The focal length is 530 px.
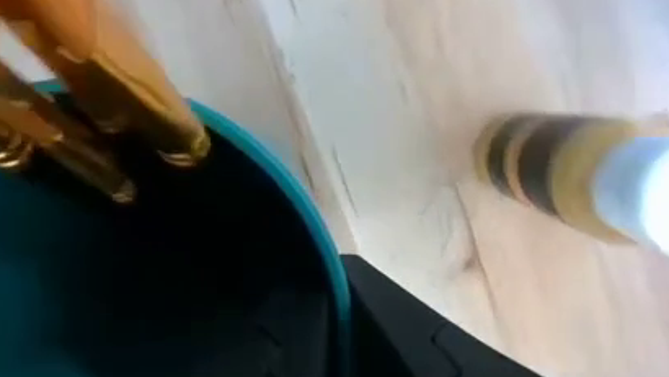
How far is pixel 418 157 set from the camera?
21.4cm

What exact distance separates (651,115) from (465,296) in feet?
0.335

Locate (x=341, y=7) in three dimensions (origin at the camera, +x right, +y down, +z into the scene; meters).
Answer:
(0.002, -0.069, 0.202)

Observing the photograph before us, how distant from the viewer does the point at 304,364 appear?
0.207 feet

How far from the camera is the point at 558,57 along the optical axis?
0.211 metres

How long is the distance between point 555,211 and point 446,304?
3.17 inches

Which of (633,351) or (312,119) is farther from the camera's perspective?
(633,351)

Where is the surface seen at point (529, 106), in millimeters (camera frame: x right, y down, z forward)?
(76, -32, 214)

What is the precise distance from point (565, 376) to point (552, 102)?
0.117m

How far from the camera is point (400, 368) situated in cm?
6.6

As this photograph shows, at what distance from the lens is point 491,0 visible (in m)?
0.206

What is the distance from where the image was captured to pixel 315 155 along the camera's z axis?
0.693 feet

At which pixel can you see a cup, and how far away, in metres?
(100, 294), 0.121 metres

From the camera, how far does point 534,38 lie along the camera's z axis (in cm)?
20.9

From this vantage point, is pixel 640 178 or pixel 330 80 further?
pixel 330 80

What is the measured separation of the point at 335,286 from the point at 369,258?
134mm

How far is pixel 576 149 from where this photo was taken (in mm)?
146

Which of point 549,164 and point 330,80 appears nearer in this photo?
point 549,164
